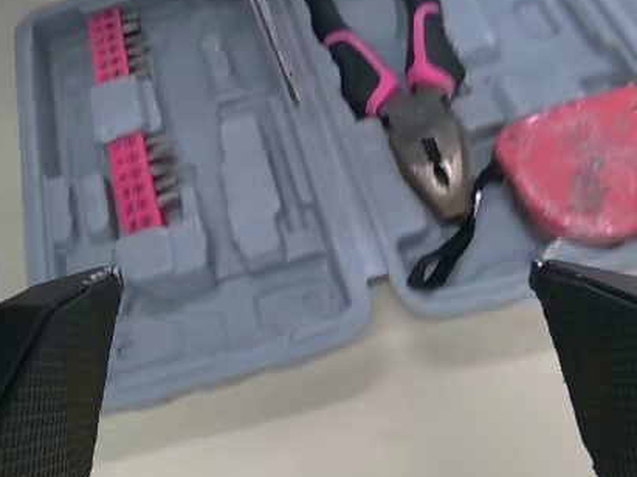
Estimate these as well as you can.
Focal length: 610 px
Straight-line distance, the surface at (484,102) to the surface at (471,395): 112 mm.
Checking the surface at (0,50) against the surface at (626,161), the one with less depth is the surface at (626,161).
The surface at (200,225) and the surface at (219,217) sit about 9 mm from each other.
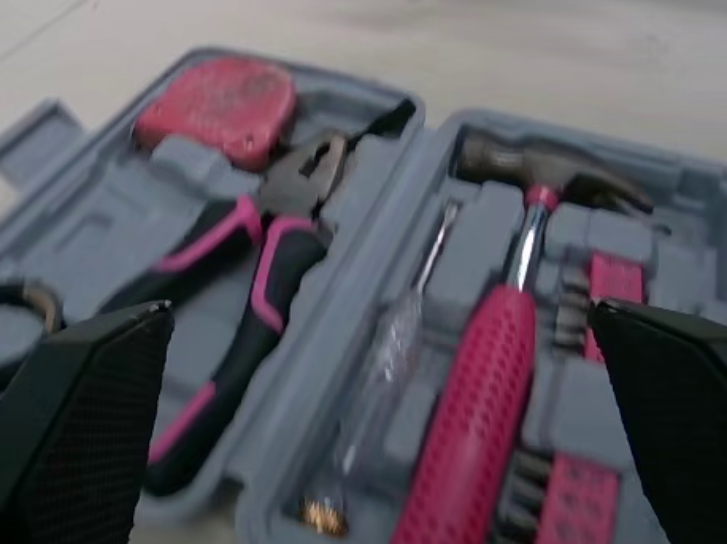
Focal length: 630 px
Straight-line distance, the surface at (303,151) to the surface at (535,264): 99 mm.
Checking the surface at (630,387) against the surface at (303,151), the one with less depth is the surface at (630,387).
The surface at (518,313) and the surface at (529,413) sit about 32 mm from each other.
